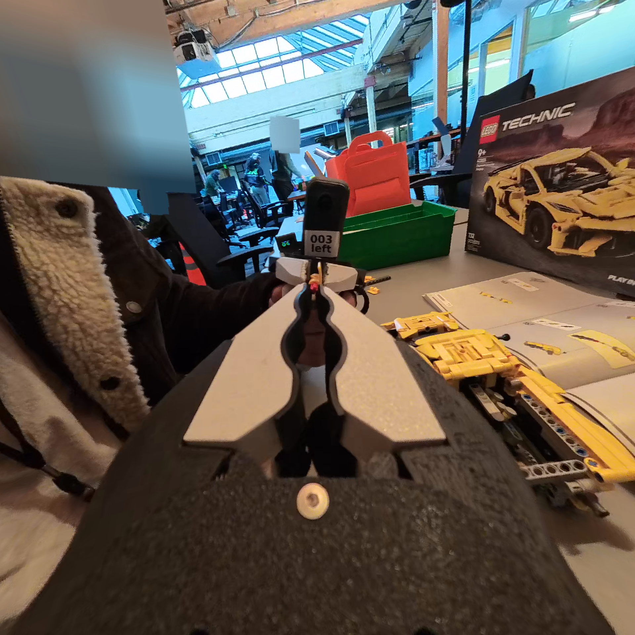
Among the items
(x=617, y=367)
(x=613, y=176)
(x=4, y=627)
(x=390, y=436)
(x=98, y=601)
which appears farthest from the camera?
(x=613, y=176)

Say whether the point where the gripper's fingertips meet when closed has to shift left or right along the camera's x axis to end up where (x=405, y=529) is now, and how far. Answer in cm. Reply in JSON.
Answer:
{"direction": "right", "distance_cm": 1.6}

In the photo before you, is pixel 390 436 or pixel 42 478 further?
pixel 42 478

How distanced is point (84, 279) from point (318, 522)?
266mm

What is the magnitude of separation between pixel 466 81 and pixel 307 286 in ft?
10.555

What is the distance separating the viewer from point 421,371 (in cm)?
8.3

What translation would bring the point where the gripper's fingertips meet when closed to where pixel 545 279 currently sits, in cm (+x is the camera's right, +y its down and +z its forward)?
(37.7, -4.7, 28.7)

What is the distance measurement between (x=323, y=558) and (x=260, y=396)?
0.040 metres

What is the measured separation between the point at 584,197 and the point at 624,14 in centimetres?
519.3

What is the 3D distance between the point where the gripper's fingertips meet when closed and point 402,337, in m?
0.198

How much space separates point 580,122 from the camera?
36.3 cm

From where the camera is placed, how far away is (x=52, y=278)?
0.199m

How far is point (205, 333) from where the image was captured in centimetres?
39.6

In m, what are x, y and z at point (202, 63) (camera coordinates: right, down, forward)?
(-1.596, -3.535, 3.710)

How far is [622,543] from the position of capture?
16.2 cm

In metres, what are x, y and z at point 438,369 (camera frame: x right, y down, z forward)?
(0.105, 0.045, 0.231)

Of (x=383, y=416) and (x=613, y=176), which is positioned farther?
(x=613, y=176)

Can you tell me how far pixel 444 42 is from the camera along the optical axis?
388.2cm

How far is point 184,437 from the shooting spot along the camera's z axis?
6.5 centimetres

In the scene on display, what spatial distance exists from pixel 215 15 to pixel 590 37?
4881 millimetres

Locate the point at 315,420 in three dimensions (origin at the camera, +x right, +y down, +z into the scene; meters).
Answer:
(-0.002, 0.110, 0.284)

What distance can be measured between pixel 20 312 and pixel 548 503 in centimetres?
40.7

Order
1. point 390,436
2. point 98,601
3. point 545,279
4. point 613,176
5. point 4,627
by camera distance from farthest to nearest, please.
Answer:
point 545,279 → point 613,176 → point 4,627 → point 390,436 → point 98,601

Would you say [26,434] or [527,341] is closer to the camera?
[26,434]

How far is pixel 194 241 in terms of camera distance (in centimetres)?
117.2

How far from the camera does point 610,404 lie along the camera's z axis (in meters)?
0.212

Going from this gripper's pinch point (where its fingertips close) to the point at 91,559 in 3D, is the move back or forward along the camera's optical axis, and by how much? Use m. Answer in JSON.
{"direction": "back", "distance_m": 0.107}
